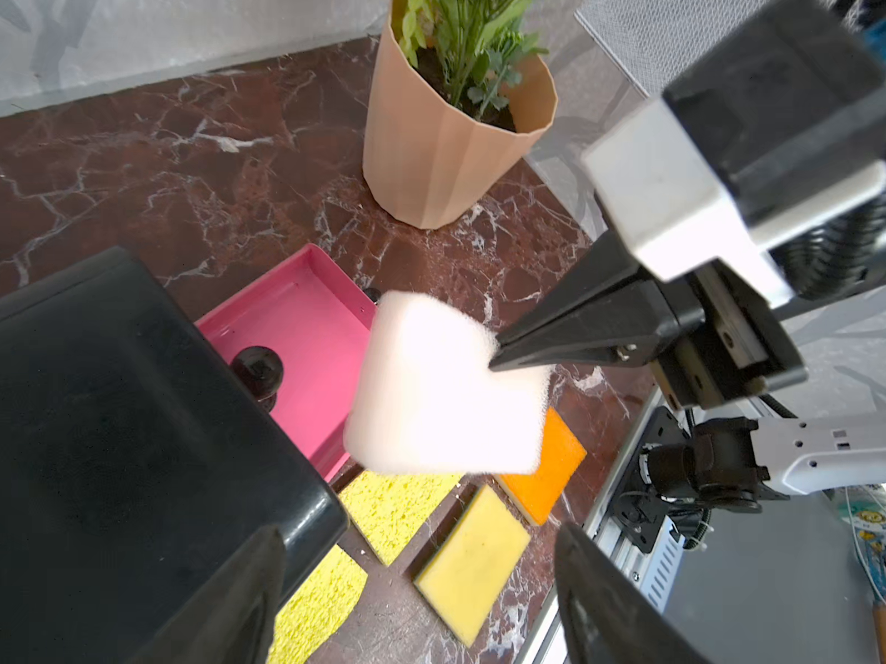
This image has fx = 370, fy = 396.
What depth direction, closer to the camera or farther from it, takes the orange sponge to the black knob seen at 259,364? Closer
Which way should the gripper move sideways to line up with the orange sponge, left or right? Right
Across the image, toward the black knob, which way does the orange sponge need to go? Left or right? Left
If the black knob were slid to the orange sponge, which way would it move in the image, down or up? Down
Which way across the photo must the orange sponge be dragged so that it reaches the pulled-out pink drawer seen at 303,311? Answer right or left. Left
